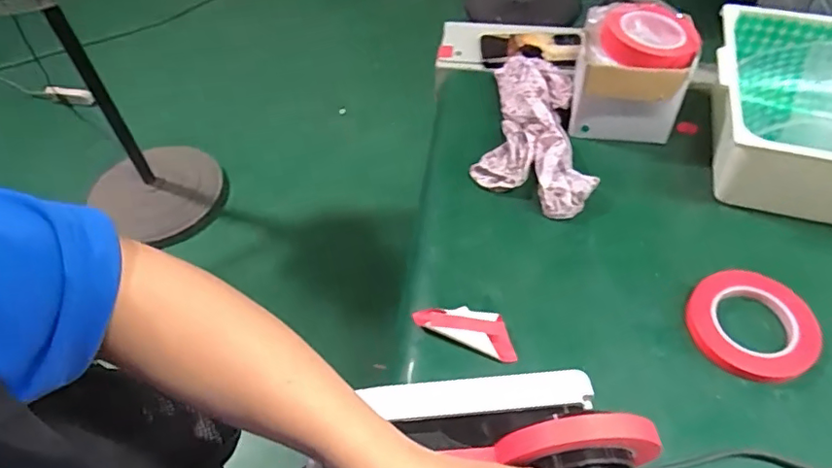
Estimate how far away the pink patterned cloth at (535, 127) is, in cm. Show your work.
Endpoints: (544, 59), (545, 216)
Real span ≈ 21.0 cm
Span in the image = √((545 − 544)² + (216 − 59)²) = 157 px
Focal length ≈ 560 px
Distance = focal length × real span / span in the image = 560 × 21.0 / 157 = 74.9 cm
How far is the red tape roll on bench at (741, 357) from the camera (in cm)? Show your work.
Endpoints: (685, 325), (820, 325)
Real span ≈ 14.0 cm
Span in the image = 820 − 685 = 135 px
Distance = focal length × real span / span in the image = 560 × 14.0 / 135 = 58.1 cm
